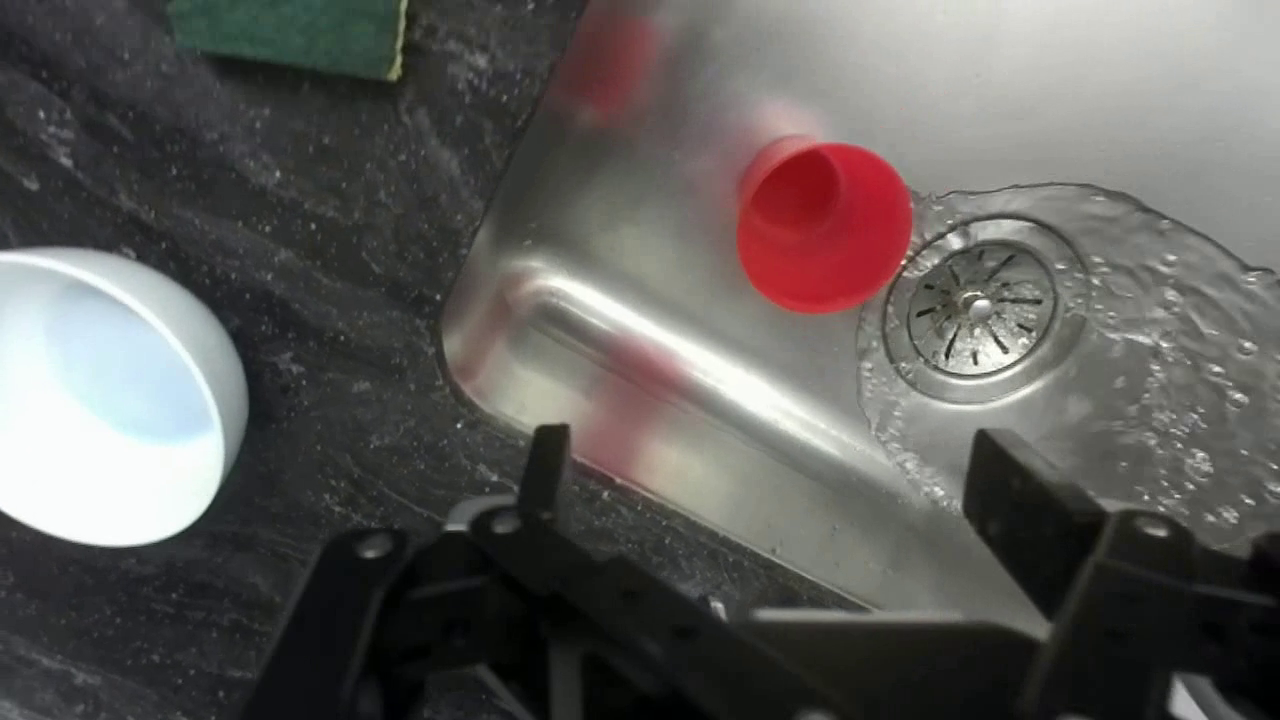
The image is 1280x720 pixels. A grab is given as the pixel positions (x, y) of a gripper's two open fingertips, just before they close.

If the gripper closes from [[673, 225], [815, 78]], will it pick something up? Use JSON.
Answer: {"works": false, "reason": "slips"}

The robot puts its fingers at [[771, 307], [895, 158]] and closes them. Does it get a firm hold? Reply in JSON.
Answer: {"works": true}

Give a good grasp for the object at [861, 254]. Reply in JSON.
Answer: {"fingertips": [[744, 288], [882, 146]]}

